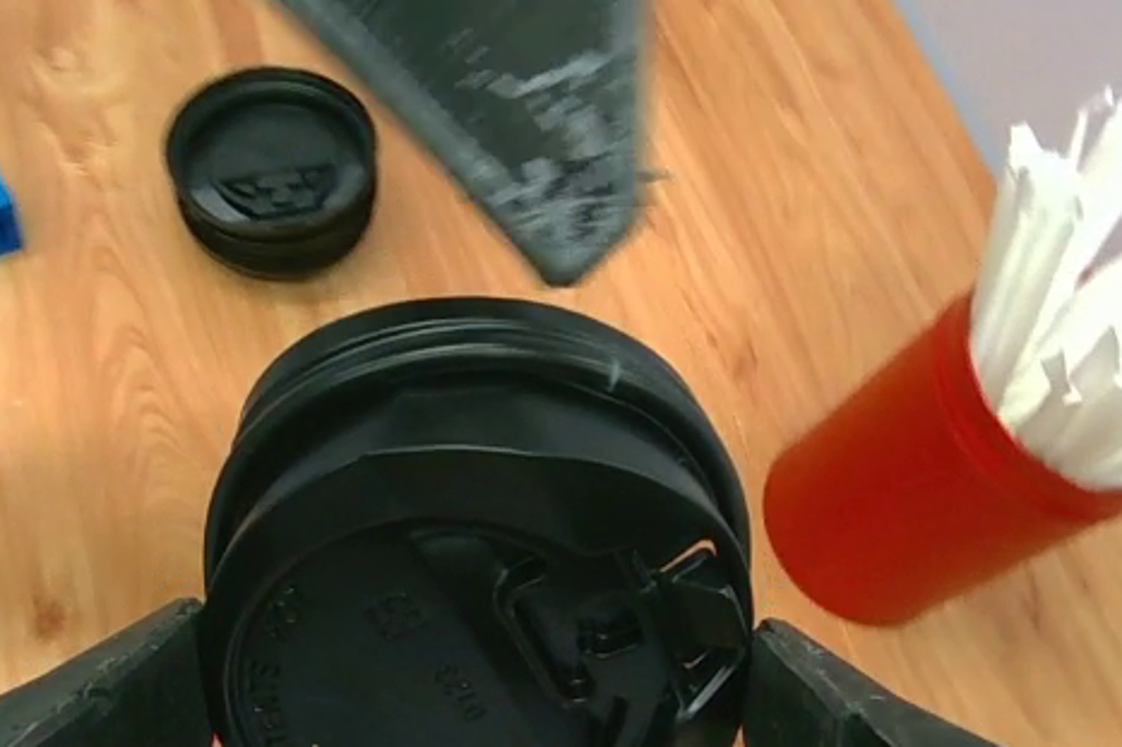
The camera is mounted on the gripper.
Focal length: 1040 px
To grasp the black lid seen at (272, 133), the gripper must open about 89 millimetres.
